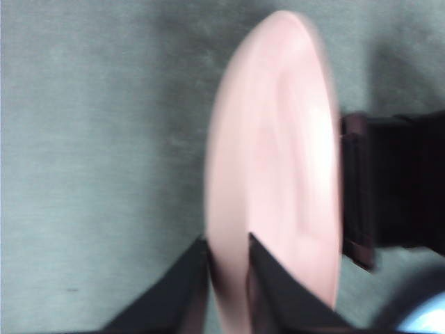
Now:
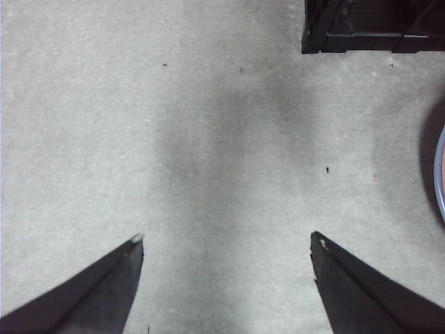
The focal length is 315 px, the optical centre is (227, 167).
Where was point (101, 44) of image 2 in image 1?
out of view
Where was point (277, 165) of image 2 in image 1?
out of view
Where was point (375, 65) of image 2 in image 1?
hidden
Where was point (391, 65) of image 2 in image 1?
hidden
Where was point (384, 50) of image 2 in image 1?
hidden
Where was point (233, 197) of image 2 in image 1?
out of view
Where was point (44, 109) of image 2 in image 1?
out of view
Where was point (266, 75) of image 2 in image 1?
hidden
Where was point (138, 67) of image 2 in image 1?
[36, 296]
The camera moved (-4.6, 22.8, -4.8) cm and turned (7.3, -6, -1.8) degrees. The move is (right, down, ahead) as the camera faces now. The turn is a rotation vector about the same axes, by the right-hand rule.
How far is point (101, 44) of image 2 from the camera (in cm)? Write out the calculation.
In image 1: out of view, so can't triangulate
Depth by eye ≈ 30.5 cm
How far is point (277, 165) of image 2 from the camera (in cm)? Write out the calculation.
In image 1: out of view, so can't triangulate
Depth by eye ≈ 29.2 cm
